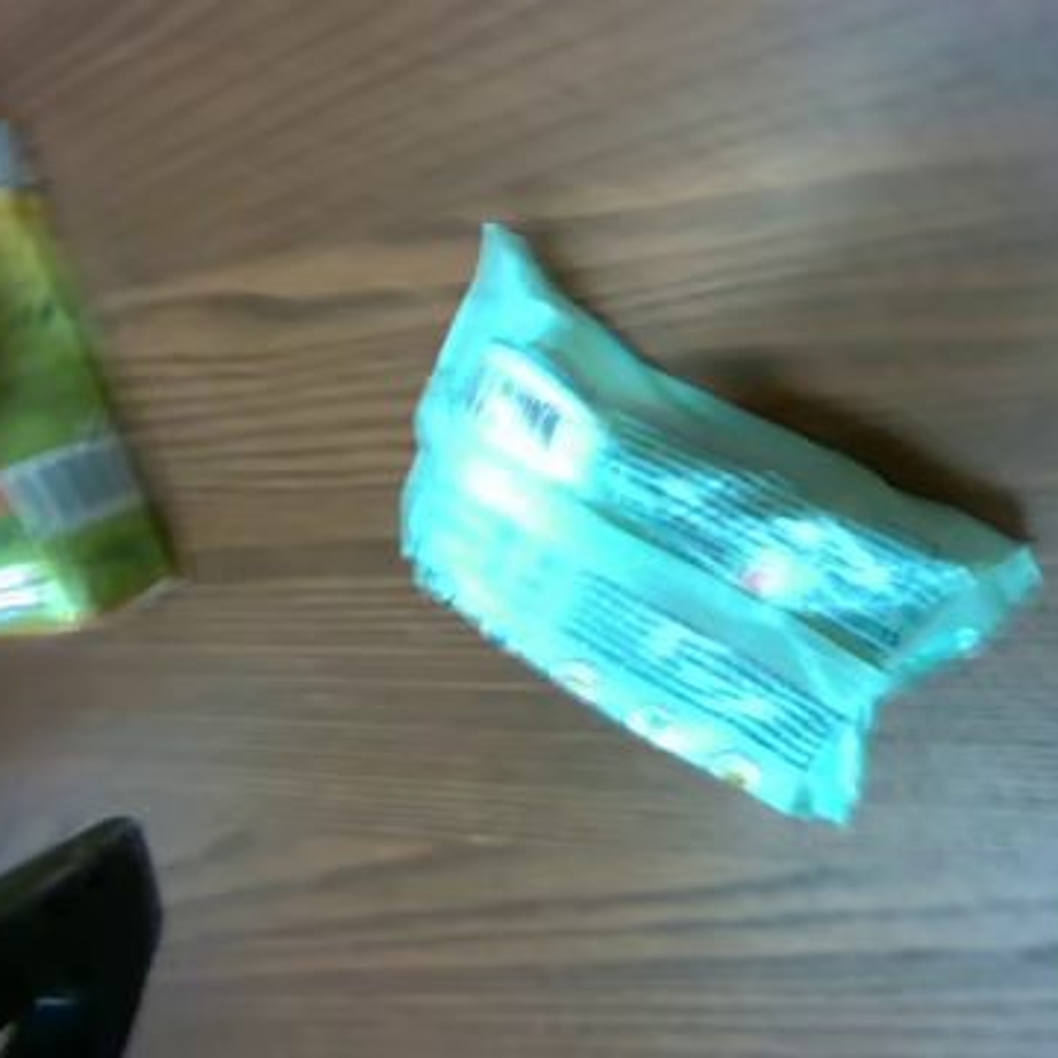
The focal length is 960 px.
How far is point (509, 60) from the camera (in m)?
0.194
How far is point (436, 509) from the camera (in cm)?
19.8
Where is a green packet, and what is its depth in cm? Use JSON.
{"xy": [674, 553], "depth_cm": 17.9}
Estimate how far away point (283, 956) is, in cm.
30.6
